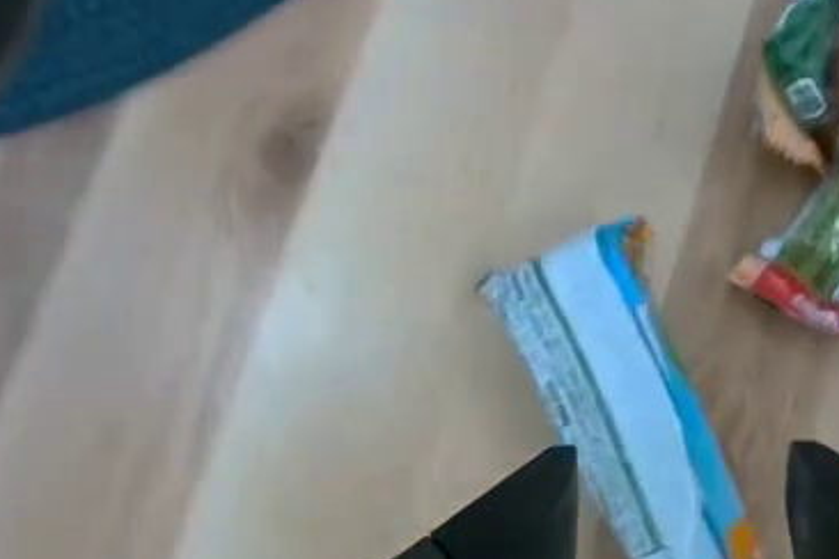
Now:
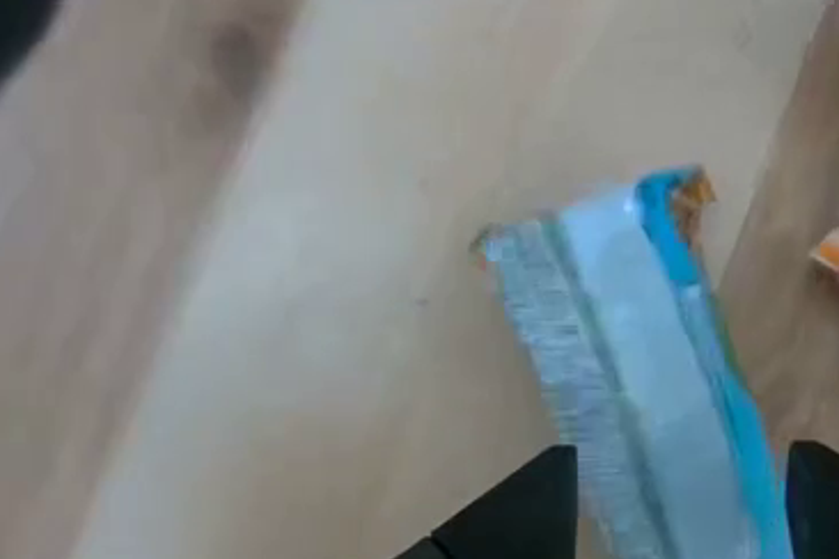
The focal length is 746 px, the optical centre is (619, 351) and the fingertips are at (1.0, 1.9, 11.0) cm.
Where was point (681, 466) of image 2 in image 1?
[643, 437]
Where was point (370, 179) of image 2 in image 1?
[394, 240]
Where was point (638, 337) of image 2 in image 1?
[605, 345]
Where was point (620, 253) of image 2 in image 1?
[587, 284]
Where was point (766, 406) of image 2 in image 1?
[704, 390]
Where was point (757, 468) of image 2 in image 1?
[699, 437]
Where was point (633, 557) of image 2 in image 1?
[614, 505]
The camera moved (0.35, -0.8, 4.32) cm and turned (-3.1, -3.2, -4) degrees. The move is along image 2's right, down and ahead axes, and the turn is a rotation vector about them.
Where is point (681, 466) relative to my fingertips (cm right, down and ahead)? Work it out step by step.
In image 1: (643, 437)
Lens distortion: small
With the camera's turn undone = (643, 437) rotated by (3.1, 3.2, 4) degrees = (680, 399)
Disparity in y = 399 − 466 = -67 px
Pixels from centre = 399 − 351 = 48 px
Depth = (focal length × move down − pixels from centre × move ahead) / disparity = (746 × (-0.8) − 48 × 4.32) / (-67) = (-596.8 − 207.36) / (-67) = -804.16 / (-67) = 12.0 cm
Right of the camera = (x − centre x) × depth / focal length = (681 − 619) × 12.0 / 746 = 1.0 cm
Down from the camera = (y − centre y) × depth / focal length = (466 − 351) × 12.0 / 746 = 1.8 cm
Offset = (right, down, depth) − fingertips = (1.0, 1.8, 12.0) − (1.0, 1.9, 11.0) = (0.0, -0.1, 1.0) cm
Is that point where the fingertips would close? maybe
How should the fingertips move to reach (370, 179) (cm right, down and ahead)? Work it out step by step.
In image 1: (394, 240)
Lens distortion: small
With the camera's turn undone = (394, 240) rotated by (3.1, 3.2, 4) degrees = (446, 186)
Disparity in x = 446 − 370 = 76 px
Pixels from centre = 446 − 619 = -173 px
Depth = (focal length × move right − pixels from centre × move ahead) / disparity = (746 × 0.35 − (-173) × 4.32) / 76 = (261.1 − (-747.36)) / 76 = 1008.46 / 76 = 13.3 cm
Right of the camera = (x − centre x) × depth / focal length = (370 − 619) × 13.3 / 746 = -4.4 cm
Down from the camera = (y − centre y) × depth / focal length = (179 − 351) × 13.3 / 746 = -3.1 cm
Offset = (right, down, depth) − fingertips = (-4.4, -3.1, 13.3) − (1.0, 1.9, 11.0) = (-5.4, -5.0, 2.3) cm
Is that point where the fingertips would close? no
